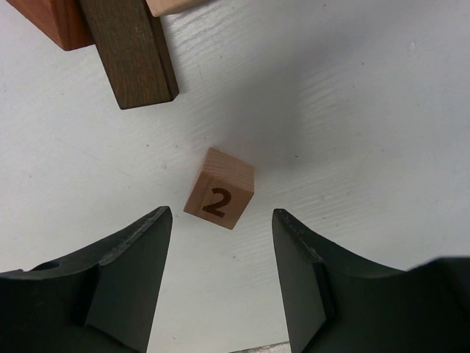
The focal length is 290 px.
Would moving the gripper 30 millimetres in its pointing direction leave it still before the reddish block at 48,18? Answer in JSON.
Answer:
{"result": true}
On which side, left or right, of the fingers is the dark brown bar at 133,51? Answer in JSON.
Answer:
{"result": "left"}
For alignment with the reddish block at 48,18, is a left correction of the hand required? Answer in JSON.
Answer:
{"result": true}
How far should I advance the hand so its fingertips are level with the dark brown bar at 133,51 in millimetres? Answer in JSON.
Answer:
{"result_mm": 47}
